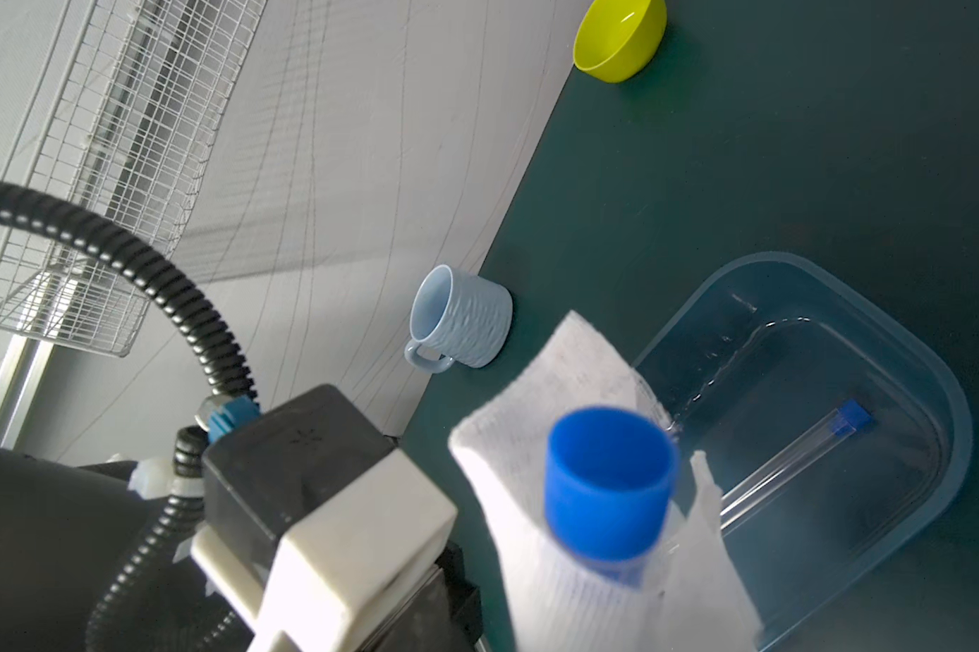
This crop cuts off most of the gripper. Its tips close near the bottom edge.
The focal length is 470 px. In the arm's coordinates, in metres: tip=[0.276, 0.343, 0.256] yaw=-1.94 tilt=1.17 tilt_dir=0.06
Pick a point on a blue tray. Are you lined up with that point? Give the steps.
Blue tray: at (774, 342)
Spot straight below the gripper: (883, 632)
Offset right in the picture ≈ -0.013 m
Offset up in the picture ≈ 0.161 m
Picture right, in the arm's axes = (cos(yaw), sin(yaw)) = (cos(-1.94), sin(-1.94)) = (-0.361, -0.933)
Picture up, in the arm's axes = (-sin(yaw), cos(yaw)) = (0.933, -0.361)
Move = offset right * picture right + offset up * picture up = -0.013 * (-0.361, -0.933) + 0.161 * (0.933, -0.361) = (0.155, -0.046) m
New position = tip + move = (0.276, 0.343) + (0.155, -0.046) = (0.431, 0.297) m
Distance to move = sqrt(0.155^2 + (-0.046)^2) = 0.162 m
Lined up (within 0.02 m)? 0.162 >= 0.02, so no
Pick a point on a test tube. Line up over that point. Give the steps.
Test tube: at (850, 419)
Spot straight below the gripper: (883, 632)
Offset right in the picture ≈ 0.017 m (measured in the arm's xy plane; from this camera angle, the point appears left of the landing spot)
Offset up in the picture ≈ 0.100 m
Picture right, in the arm's axes = (cos(yaw), sin(yaw)) = (cos(-1.94), sin(-1.94)) = (-0.361, -0.933)
Picture up, in the arm's axes = (-sin(yaw), cos(yaw)) = (0.933, -0.361)
Move = offset right * picture right + offset up * picture up = 0.017 * (-0.361, -0.933) + 0.100 * (0.933, -0.361) = (0.087, -0.052) m
New position = tip + move = (0.276, 0.343) + (0.087, -0.052) = (0.363, 0.291) m
Distance to move = sqrt(0.087^2 + (-0.052)^2) = 0.101 m
Already lined up (within 0.02 m)? 0.101 >= 0.02, so no
